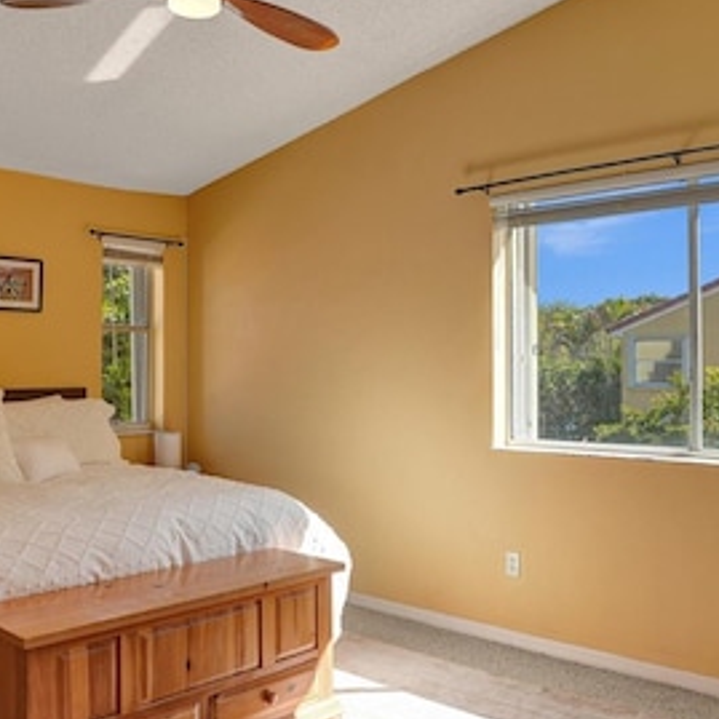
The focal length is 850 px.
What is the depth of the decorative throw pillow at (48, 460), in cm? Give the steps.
Opposite edges: (17, 462), (80, 462)
Actual size: about 29.9 cm
Size in pixels = 80 - 17 = 63 px
Depth = focal length * actual size / size in pixels = 850 * 29.9 / 63 = 403.4 cm
